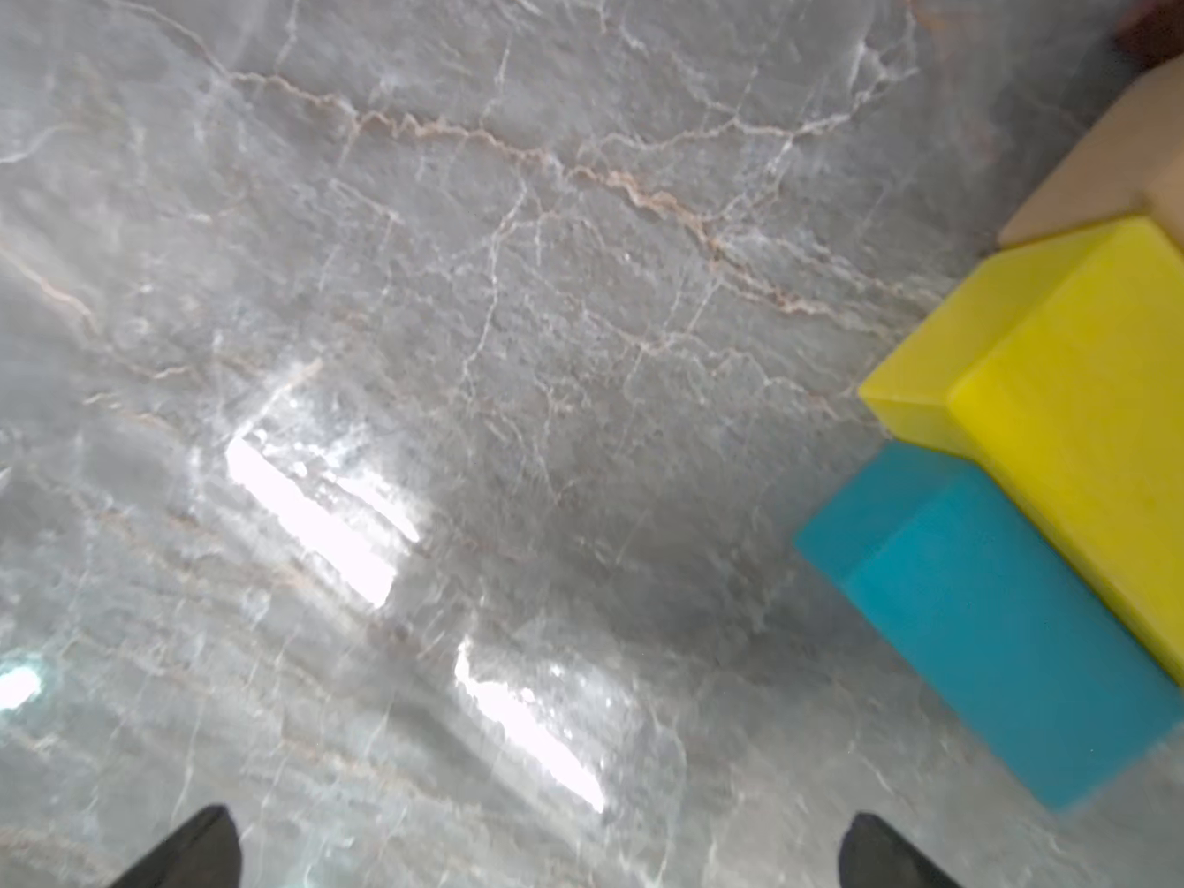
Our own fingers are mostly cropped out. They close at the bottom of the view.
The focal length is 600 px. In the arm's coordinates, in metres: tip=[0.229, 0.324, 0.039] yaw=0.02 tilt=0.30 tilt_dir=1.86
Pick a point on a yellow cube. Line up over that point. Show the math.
Yellow cube: pixel (1083, 371)
Where the gripper would land: (548, 739)
Offset right in the image ≈ 0.069 m
Offset up in the image ≈ 0.070 m
Image right, in the arm's axes = (cos(yaw), sin(yaw)) = (cos(0.02), sin(0.02)) = (1.000, 0.020)
Image up, in the arm's axes = (-sin(yaw), cos(yaw)) = (-0.020, 1.000)
Move = offset right × image right + offset up × image up = 0.069 × (1.000, 0.020) + 0.070 × (-0.020, 1.000) = (0.068, 0.071) m
New position = tip + move = (0.229, 0.324) + (0.068, 0.071) = (0.297, 0.395) m
Distance to move = √(0.068² + 0.071²) = 0.098 m
Lined up before the move (within 0.02 m)? 0.098 ≥ 0.02, so no
